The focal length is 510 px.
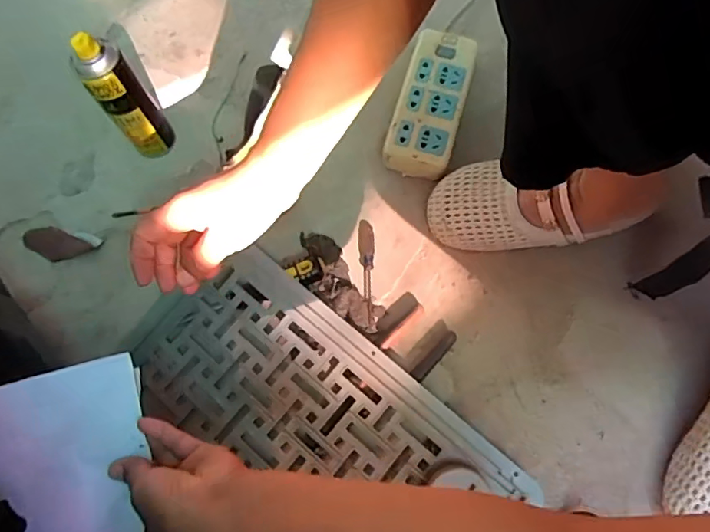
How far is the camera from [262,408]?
521 millimetres

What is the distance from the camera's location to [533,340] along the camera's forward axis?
564 millimetres

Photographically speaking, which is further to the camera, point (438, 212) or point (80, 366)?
point (438, 212)

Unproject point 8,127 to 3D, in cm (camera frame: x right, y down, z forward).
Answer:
(-45.2, -18.0, 66.8)

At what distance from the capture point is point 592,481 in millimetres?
514

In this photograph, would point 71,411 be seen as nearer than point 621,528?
No

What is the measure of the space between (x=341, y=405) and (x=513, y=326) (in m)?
0.209

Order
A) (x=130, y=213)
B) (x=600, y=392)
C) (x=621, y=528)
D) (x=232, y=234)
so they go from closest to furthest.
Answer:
(x=621, y=528)
(x=232, y=234)
(x=600, y=392)
(x=130, y=213)

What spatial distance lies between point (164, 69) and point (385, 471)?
56.8cm

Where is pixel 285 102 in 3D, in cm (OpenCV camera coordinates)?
(-4.9, -11.7, 36.5)

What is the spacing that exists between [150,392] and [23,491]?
162 mm

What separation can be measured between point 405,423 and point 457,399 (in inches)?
2.73

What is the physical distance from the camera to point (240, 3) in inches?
28.45

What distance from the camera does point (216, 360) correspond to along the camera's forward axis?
0.537 metres

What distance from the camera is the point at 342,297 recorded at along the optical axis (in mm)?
553

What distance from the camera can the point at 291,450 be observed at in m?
0.509

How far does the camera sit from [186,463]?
38.4 cm

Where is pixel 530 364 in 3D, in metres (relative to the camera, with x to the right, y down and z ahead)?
(0.189, 0.107, 0.555)

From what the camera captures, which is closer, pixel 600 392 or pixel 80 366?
pixel 80 366

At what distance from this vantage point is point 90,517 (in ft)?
1.243

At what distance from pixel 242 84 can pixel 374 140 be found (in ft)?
0.641

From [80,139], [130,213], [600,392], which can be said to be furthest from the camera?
[80,139]

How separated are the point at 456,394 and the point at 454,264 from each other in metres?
0.144
